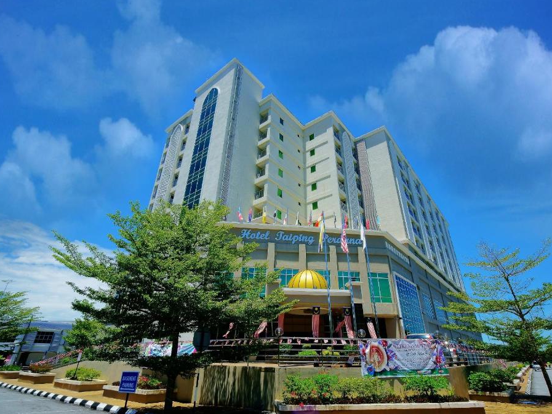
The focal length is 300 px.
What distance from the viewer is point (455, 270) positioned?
242 ft

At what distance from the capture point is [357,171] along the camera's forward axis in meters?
53.8

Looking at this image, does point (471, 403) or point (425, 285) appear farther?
point (425, 285)

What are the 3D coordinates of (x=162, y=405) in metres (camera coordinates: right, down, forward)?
(-5.85, 10.27, 15.78)

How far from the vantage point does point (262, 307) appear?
47.3ft

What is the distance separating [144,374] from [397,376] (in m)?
14.4

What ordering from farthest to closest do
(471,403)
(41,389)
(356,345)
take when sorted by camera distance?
(41,389) > (356,345) > (471,403)

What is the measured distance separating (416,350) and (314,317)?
1261cm

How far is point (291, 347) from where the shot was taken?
20012 millimetres

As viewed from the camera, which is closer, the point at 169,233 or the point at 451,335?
the point at 169,233

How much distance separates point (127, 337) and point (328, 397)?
934 cm

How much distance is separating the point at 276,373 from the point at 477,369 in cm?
1562

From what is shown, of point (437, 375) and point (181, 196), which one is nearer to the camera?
point (437, 375)

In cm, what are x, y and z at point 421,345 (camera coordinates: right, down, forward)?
(687, 653, 1383)

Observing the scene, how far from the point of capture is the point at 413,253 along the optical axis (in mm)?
41417

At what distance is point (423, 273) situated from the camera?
41.2 meters

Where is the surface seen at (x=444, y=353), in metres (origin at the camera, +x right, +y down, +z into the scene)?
(9.48, 8.21, 16.39)

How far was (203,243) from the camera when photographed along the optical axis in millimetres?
15671

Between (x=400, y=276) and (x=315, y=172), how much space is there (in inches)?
922

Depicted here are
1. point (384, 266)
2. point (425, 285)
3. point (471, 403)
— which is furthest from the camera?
point (425, 285)

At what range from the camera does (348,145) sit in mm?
54367

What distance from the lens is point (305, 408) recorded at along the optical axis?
11.1 metres

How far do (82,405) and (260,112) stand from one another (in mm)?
44643
